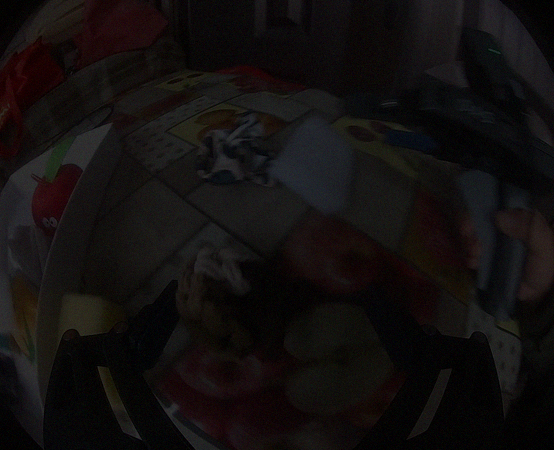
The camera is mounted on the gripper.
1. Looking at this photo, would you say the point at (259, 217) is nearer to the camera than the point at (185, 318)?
No.
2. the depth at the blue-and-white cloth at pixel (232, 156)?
I'd say 5.6 inches.
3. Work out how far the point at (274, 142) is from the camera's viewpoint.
Maybe 8.1 inches.
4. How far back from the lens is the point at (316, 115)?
Estimated at 9.7 inches.
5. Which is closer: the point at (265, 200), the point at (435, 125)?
The point at (435, 125) is closer.
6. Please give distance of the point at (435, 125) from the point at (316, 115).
Estimated: 7.6 inches.
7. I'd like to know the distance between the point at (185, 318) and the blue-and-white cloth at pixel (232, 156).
It comes to 4.3 inches.
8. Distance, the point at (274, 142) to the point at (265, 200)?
Around 3.2 inches, point to point.
